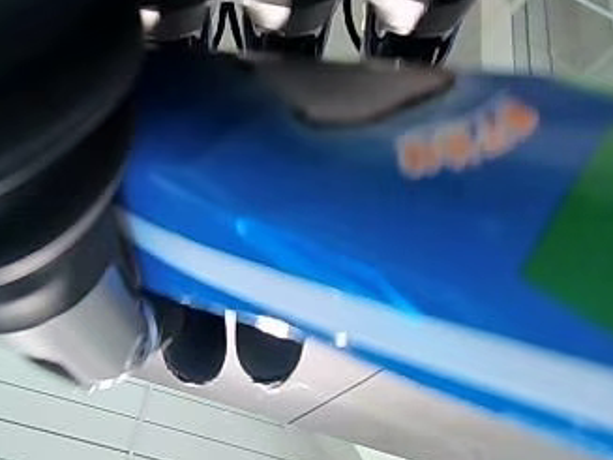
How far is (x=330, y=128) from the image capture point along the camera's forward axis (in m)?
0.096

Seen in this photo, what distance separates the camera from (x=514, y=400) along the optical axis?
0.086 m

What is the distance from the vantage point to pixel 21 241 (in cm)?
7.9

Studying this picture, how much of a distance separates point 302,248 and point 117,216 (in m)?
0.036

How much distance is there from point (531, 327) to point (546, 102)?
34 mm

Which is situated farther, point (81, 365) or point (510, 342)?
point (81, 365)

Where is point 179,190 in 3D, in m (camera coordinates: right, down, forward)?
(-0.021, -0.006, 0.096)

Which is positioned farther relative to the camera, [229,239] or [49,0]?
[229,239]

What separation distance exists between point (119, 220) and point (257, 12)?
0.191 feet

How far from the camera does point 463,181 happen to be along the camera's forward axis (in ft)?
0.289

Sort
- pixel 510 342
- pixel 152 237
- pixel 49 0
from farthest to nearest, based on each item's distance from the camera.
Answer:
pixel 152 237
pixel 510 342
pixel 49 0

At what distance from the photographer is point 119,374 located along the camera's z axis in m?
0.124

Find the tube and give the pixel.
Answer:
(405,248)

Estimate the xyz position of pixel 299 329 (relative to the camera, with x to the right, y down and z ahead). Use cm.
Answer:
(-0.1, 1.6, 9.7)

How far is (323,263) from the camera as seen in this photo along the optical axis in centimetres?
8.8

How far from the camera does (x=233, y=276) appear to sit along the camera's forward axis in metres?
0.097

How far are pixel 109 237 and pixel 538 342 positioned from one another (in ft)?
0.228

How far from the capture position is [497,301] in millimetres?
82
